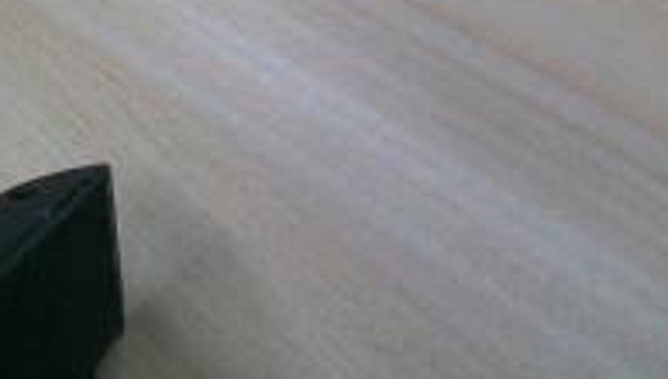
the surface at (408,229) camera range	4 inches
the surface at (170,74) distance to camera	5 inches
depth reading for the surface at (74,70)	5 inches
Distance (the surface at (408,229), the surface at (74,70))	2 inches
